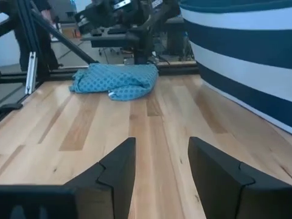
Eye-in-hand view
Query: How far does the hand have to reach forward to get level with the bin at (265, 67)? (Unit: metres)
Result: Approximately 0.248 m
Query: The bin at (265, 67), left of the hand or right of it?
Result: Right
